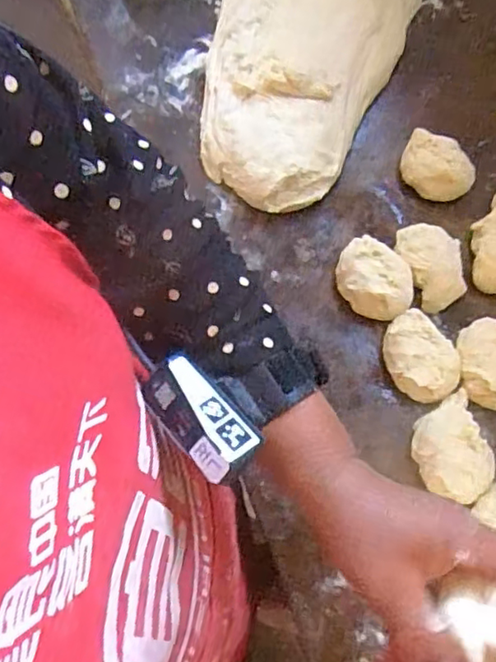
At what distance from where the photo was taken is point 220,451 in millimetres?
299

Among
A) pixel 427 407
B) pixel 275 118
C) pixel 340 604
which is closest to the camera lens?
pixel 340 604

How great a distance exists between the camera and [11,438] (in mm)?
227

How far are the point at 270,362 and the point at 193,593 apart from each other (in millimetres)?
147

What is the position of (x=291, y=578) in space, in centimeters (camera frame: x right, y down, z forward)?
(4.1, 22.5, 54.8)

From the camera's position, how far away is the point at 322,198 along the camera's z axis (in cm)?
66.4

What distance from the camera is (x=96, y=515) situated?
0.858 ft

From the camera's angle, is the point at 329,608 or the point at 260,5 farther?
the point at 260,5

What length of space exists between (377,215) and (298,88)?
0.542 ft

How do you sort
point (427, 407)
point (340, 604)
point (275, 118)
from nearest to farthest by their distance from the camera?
point (340, 604) → point (427, 407) → point (275, 118)

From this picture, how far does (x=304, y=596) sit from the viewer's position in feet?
1.766

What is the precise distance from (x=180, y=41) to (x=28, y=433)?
0.670 m

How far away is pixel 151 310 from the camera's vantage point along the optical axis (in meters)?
0.340

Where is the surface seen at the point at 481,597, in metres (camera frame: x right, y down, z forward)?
(0.122, 0.138, 0.306)

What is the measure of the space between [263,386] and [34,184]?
0.154 meters

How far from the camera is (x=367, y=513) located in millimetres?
316

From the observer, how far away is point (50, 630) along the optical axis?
0.234m

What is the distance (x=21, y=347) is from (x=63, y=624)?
109mm

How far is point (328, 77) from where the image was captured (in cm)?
65.8

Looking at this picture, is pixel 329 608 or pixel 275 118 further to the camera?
pixel 275 118

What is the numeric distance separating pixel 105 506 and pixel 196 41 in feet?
2.159

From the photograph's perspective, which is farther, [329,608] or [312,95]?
[312,95]

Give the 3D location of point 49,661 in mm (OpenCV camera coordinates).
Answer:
(-74, 124, 234)
